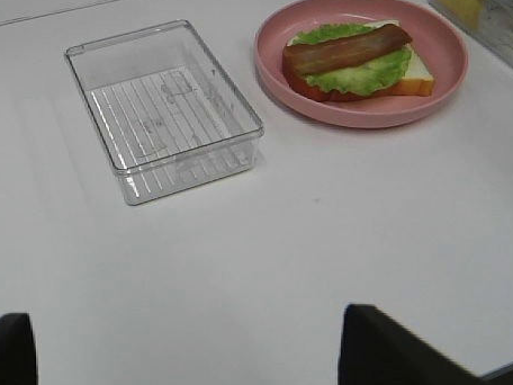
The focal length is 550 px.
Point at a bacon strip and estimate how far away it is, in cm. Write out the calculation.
Position in the image: (334, 54)
Opposite edges: (284, 64), (410, 36)
Apparent size = √((410 - 284)² + (64 - 36)²) = 129 px
Actual size ≈ 12.8 cm
Distance from the camera = focal length · actual size / apparent size = 550 · 12.8 / 129 = 54.6 cm
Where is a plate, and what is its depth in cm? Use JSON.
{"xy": [439, 45], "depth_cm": 57.9}
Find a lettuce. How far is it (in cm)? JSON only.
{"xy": [379, 73], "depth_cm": 54.0}
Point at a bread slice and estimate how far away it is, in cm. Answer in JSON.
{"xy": [416, 82], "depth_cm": 53.8}
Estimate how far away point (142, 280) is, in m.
0.425
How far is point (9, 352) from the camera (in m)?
0.103
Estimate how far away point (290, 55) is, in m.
0.559
